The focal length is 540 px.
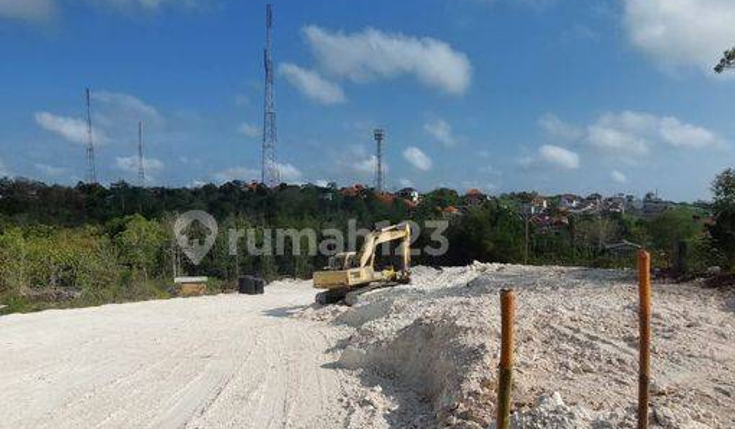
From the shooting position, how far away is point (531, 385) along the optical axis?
444 cm

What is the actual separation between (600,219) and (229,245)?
19254mm

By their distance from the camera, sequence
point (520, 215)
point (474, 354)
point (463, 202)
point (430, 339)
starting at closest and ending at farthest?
point (474, 354) < point (430, 339) < point (520, 215) < point (463, 202)

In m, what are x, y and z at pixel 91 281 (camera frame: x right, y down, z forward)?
(-10.74, 2.60, 19.83)

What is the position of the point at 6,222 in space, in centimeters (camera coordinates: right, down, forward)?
(-2149, 45, 2996)

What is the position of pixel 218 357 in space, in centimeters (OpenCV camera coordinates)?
(-227, 218, 790)

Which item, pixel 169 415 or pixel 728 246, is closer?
pixel 169 415

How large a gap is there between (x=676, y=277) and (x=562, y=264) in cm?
1170

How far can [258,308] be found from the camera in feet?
46.4

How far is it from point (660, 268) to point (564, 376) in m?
8.95

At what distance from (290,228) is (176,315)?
15.8 meters

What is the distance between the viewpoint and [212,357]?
26.0 ft

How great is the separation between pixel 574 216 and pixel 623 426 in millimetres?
30557

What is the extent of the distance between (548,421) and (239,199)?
42.0 metres

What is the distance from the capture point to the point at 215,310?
45.7 ft

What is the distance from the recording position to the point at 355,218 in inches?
1339

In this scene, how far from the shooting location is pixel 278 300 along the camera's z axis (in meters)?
16.4

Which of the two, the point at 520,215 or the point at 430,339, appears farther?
the point at 520,215

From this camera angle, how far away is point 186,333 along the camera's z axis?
1011 centimetres

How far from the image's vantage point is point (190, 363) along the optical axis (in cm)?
759

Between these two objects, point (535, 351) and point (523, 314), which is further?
point (523, 314)

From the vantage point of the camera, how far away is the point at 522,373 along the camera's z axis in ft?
15.4

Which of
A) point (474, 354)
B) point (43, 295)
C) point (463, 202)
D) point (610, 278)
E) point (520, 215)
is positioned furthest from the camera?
point (463, 202)
